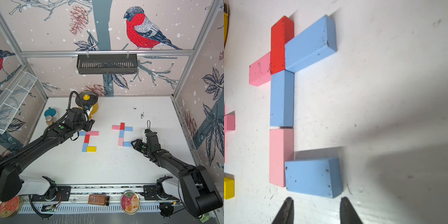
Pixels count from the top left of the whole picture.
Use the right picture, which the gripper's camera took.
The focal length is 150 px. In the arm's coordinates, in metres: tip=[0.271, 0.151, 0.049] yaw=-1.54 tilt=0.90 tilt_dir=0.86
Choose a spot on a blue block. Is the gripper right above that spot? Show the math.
Blue block: pixel (312, 177)
Where the gripper would land: (348, 190)
Offset right in the picture ≈ -0.028 m
Offset up in the picture ≈ 0.008 m
Picture right, in the arm's axes = (cos(yaw), sin(yaw)) = (cos(-1.54), sin(-1.54)) = (0.031, -1.000)
Picture up, in the arm's axes = (-sin(yaw), cos(yaw)) = (1.000, 0.031)
Move = offset right × picture right + offset up × picture up = -0.028 × (0.031, -1.000) + 0.008 × (1.000, 0.031) = (0.007, 0.028) m
Goal = tip + move = (0.271, 0.151) + (0.007, 0.028) = (0.278, 0.179) m
Distance to move = √(0.007² + 0.028²) = 0.029 m
Lined up (within 0.02 m)? 0.029 ≥ 0.02, so no
